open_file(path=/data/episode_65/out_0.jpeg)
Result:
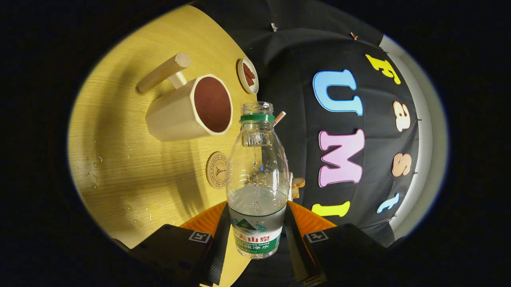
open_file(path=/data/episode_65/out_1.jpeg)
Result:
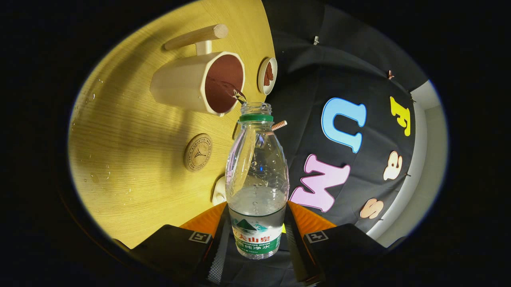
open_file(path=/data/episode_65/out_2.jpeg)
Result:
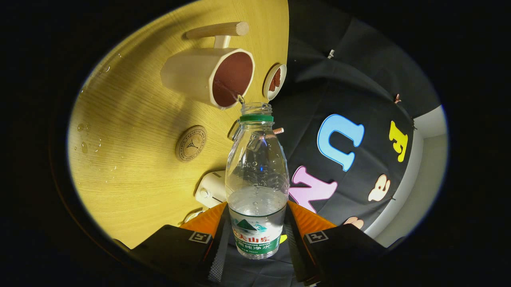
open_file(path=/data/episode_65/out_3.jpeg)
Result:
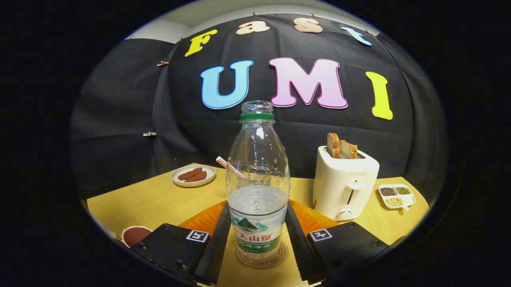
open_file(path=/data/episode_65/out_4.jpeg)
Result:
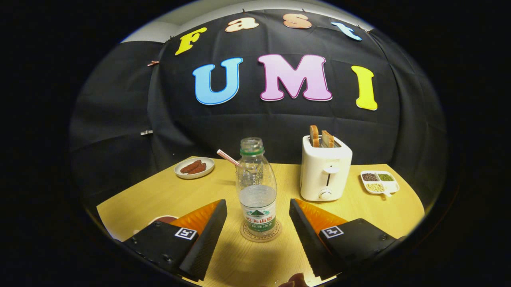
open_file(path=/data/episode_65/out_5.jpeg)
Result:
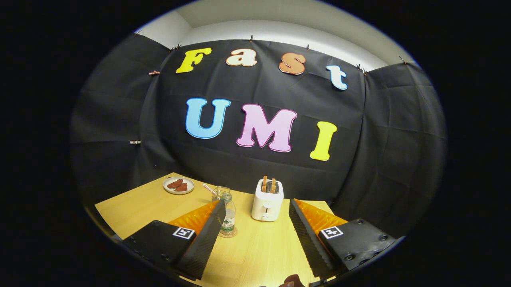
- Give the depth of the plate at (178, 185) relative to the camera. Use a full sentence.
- The plate at (178, 185) lies at roughly 65.4 cm from the camera.
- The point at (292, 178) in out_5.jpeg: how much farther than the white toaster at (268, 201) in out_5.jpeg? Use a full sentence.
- The point at (292, 178) in out_5.jpeg is farther from the camera than the white toaster at (268, 201) in out_5.jpeg by 35.0 cm.
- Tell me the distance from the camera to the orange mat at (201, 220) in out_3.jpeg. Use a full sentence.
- The depth of the orange mat at (201, 220) in out_3.jpeg is 9.2 cm.
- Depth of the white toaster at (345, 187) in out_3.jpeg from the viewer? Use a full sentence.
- The white toaster at (345, 187) in out_3.jpeg is at a depth of 17.9 cm.
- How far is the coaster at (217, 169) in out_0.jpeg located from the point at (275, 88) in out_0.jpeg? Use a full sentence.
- In the real scene, the coaster at (217, 169) in out_0.jpeg and the point at (275, 88) in out_0.jpeg are separated by 62.0 cm, point to point.
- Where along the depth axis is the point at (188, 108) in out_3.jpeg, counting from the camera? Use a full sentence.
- The z-distance from the camera to the point at (188, 108) in out_3.jpeg is 69.1 cm.
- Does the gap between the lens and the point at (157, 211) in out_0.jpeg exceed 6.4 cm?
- Yes.
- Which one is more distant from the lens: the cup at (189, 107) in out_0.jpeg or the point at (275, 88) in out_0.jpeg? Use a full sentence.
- Ranking the cup at (189, 107) in out_0.jpeg and the point at (275, 88) in out_0.jpeg by depth, the farther comes out as the point at (275, 88) in out_0.jpeg.
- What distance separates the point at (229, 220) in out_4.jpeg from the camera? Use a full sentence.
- The picture puts the point at (229, 220) in out_4.jpeg at a depth of 25.0 cm.
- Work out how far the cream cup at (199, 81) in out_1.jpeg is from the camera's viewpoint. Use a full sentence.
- The picture puts the cream cup at (199, 81) in out_1.jpeg at a depth of 8.7 cm.
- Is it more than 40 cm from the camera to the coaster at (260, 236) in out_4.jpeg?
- No.
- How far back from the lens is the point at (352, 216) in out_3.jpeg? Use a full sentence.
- From the look of it, the point at (352, 216) in out_3.jpeg is 17.9 cm from the camera.
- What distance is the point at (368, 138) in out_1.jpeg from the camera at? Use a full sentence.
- From the lens, the point at (368, 138) in out_1.jpeg is about 58.5 cm away.
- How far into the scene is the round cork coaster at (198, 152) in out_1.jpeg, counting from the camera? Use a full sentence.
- The depth of the round cork coaster at (198, 152) in out_1.jpeg is 24.7 cm.
